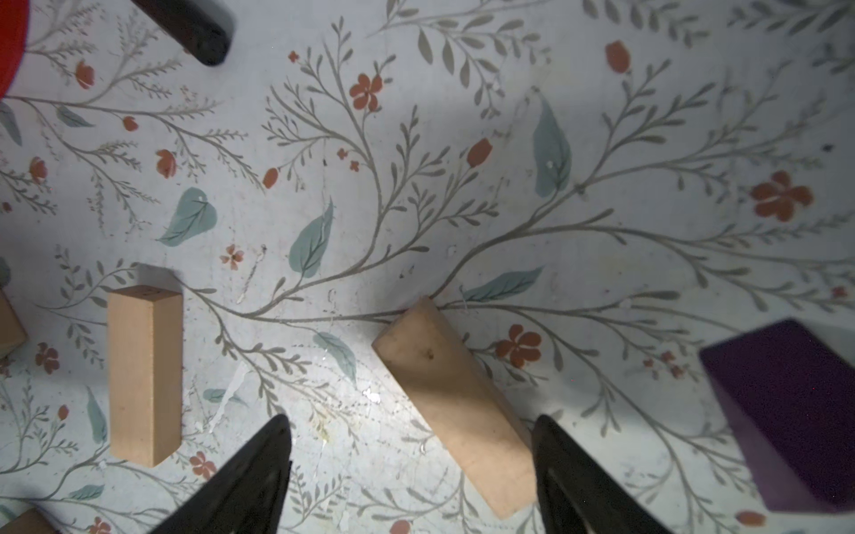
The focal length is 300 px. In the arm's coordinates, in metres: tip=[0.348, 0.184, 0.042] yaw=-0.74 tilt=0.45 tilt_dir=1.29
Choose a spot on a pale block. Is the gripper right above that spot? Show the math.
Pale block: pixel (455, 412)
Going straight down, the gripper lands at: (417, 407)
Error right in the image ≈ 0.014 m
Error up in the image ≈ -0.001 m
Image right, in the arm's axes = (cos(yaw), sin(yaw)) = (cos(-0.74), sin(-0.74)) = (0.738, -0.674)
Image up, in the arm's axes = (-sin(yaw), cos(yaw)) = (0.674, 0.738)
Move = error right × image right + error up × image up = 0.014 × (0.738, -0.674) + (-0.001) × (0.674, 0.738) = (0.010, -0.010) m
New position = tip + move = (0.348, 0.184) + (0.010, -0.010) = (0.358, 0.174) m
Length of the move = √(0.010² + (-0.010)²) = 0.014 m
Lined up (within 0.02 m)? 0.014 < 0.02, so yes
